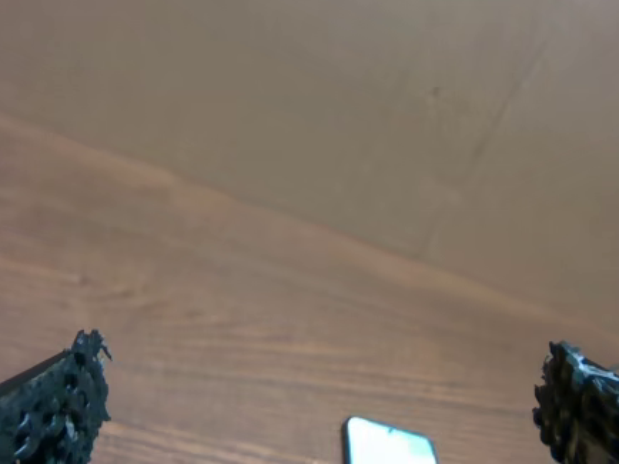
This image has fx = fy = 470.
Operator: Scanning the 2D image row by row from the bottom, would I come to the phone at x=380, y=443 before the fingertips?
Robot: yes
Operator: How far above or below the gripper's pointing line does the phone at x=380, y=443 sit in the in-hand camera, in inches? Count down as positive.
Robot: +9.6
